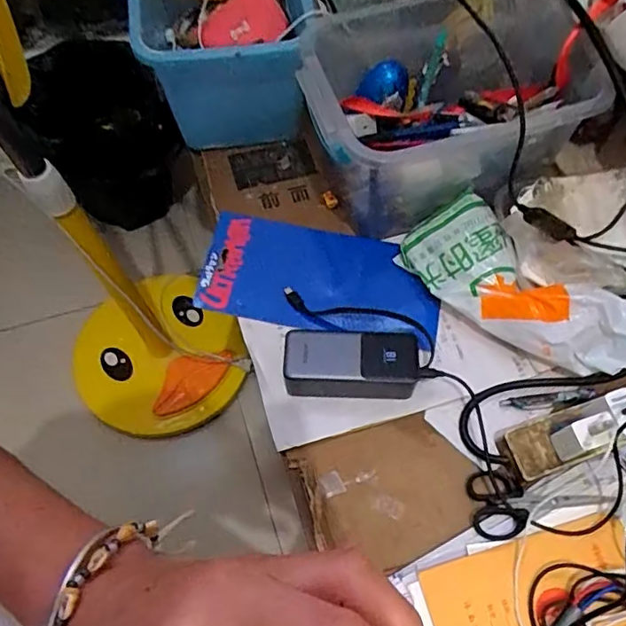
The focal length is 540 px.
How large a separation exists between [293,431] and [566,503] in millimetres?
265

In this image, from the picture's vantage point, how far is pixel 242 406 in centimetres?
92.5

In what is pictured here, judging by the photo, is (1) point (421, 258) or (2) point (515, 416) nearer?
(2) point (515, 416)

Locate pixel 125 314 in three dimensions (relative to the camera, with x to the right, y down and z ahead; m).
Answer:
(-0.335, 0.006, 1.000)

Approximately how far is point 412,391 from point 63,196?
446 mm

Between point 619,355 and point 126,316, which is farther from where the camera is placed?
point 126,316

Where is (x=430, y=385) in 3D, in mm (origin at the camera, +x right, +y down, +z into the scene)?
(119, 74, 536)

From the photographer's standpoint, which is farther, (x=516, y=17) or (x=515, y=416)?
(x=516, y=17)

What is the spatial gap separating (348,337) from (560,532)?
263 mm

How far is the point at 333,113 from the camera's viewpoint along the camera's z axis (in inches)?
20.27

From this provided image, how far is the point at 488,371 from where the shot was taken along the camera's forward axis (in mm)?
547

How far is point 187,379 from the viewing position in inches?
37.88

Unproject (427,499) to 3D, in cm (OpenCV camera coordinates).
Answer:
(10.8, 17.6, 48.8)

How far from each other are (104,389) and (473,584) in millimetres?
774

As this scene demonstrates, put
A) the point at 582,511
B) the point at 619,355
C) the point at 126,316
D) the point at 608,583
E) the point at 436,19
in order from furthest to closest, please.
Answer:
1. the point at 126,316
2. the point at 436,19
3. the point at 619,355
4. the point at 582,511
5. the point at 608,583

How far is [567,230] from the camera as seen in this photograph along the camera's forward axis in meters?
0.538

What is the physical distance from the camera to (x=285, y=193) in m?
0.658

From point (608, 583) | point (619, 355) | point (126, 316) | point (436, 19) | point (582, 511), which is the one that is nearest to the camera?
point (608, 583)

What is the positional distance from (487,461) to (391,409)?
0.105 meters

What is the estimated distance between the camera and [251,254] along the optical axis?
0.625m

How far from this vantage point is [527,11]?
2.106 feet

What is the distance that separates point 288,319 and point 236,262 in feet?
0.308

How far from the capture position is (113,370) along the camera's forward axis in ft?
3.253
